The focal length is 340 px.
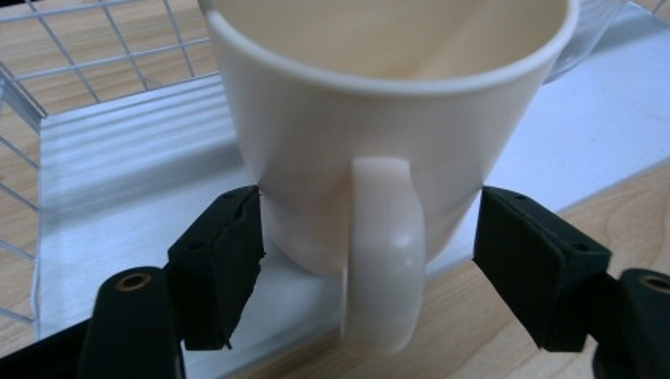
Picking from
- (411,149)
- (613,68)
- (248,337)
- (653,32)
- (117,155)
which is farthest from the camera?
(653,32)

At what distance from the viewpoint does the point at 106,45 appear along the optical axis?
0.763 feet

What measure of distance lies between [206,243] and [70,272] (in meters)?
0.10

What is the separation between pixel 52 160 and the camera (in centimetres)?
15.8

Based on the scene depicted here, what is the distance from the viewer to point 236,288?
7.8 cm

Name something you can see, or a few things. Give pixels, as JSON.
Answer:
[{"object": "cream mug", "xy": [380, 119]}]

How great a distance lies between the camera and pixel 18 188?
16.7cm

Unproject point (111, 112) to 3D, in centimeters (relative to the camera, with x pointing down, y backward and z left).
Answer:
(-4.0, -17.6, 11.6)

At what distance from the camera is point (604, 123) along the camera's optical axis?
0.595 feet

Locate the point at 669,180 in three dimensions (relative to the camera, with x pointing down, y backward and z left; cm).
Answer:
(-0.5, -18.1, -17.8)

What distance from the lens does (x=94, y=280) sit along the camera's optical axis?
0.13 m

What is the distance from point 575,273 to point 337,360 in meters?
0.09

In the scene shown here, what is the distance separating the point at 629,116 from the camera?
185 mm

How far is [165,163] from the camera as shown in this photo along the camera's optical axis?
6.26 inches

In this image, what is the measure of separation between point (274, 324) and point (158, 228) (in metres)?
0.06

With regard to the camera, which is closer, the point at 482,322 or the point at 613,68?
the point at 482,322

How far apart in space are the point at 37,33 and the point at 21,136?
0.10 metres

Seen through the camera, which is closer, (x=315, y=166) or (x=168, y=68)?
(x=315, y=166)
